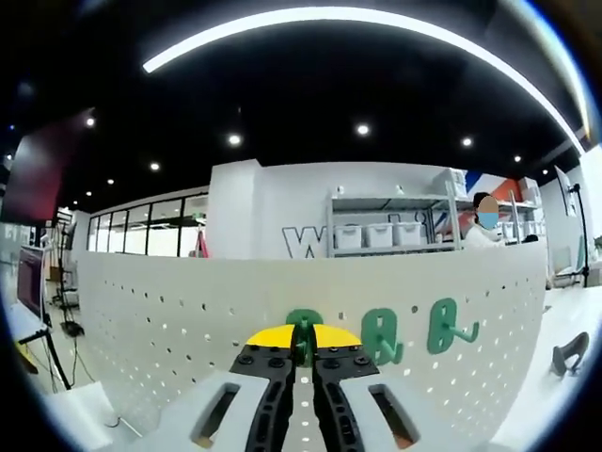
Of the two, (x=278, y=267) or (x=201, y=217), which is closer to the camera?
(x=278, y=267)

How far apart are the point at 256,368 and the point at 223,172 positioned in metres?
2.943

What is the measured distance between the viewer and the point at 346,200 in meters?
2.076

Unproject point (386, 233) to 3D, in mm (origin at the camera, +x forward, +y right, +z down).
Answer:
(1940, 847, 0)

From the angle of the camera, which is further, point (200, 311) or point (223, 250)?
point (223, 250)

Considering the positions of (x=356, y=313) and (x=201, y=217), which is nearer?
(x=356, y=313)

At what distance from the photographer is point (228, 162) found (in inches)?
121.16

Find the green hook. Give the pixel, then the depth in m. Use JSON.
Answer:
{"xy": [302, 324], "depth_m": 0.122}

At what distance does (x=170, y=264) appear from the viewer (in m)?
0.140

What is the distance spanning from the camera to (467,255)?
115mm

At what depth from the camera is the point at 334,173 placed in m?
2.723

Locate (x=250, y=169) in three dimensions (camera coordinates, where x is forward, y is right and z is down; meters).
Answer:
(2.569, -0.734, -0.879)

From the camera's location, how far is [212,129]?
246.9cm

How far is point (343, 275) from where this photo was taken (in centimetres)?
12.4

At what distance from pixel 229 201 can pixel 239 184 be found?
0.275 m

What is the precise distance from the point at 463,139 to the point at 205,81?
3.774 m

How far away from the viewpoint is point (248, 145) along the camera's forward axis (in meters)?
2.896

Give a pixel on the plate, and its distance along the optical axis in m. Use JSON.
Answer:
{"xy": [170, 320], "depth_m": 0.134}

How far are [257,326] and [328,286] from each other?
0.188 ft
